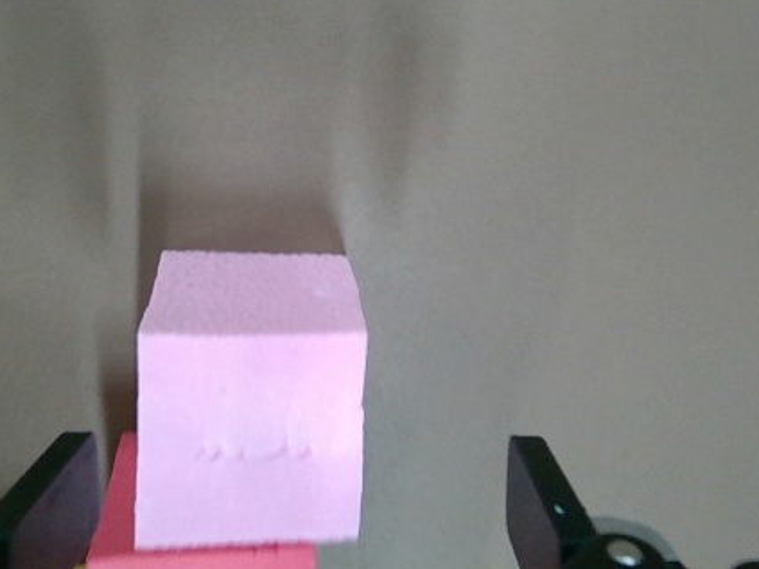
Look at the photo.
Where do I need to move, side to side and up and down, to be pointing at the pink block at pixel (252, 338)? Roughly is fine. 1 centimetre to the left / 3 centimetres up
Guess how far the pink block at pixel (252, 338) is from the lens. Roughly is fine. 16 centimetres
